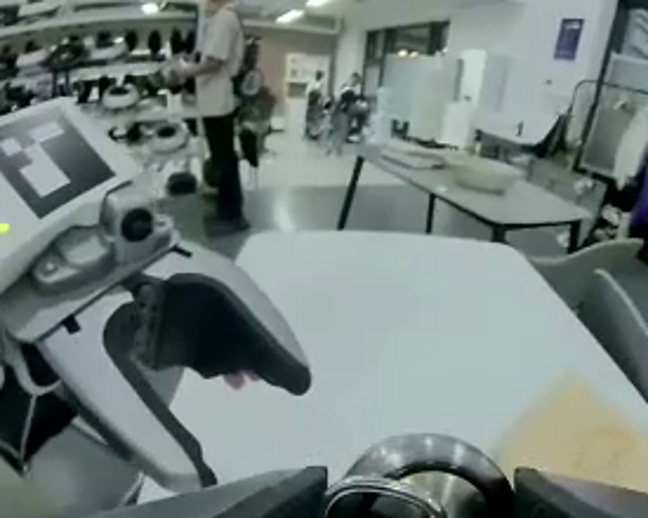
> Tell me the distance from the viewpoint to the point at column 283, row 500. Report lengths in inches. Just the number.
3.3
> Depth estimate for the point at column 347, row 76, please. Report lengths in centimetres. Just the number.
518.3
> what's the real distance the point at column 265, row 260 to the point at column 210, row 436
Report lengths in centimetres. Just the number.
35.3
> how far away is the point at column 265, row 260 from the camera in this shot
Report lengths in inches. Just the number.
25.2
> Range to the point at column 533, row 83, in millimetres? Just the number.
3122
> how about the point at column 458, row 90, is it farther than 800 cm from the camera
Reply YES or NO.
NO
